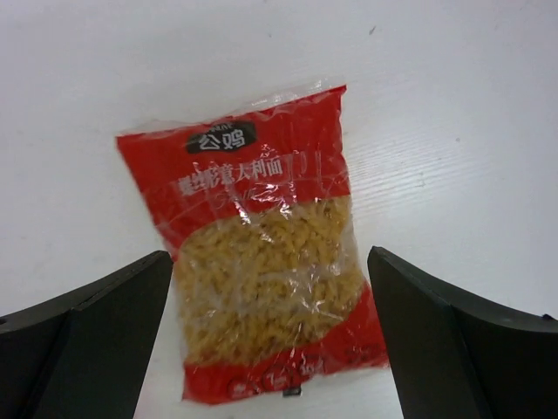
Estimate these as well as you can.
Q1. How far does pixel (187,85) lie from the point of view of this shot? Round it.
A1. 0.30 metres.

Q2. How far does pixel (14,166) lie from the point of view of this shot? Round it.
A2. 0.31 metres.

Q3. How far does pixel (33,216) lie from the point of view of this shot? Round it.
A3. 0.31 metres.

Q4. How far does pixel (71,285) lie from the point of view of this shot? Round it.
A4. 0.30 metres.

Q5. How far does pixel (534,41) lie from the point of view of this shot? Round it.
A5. 0.27 metres.

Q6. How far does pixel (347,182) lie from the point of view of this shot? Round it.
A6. 0.25 metres.

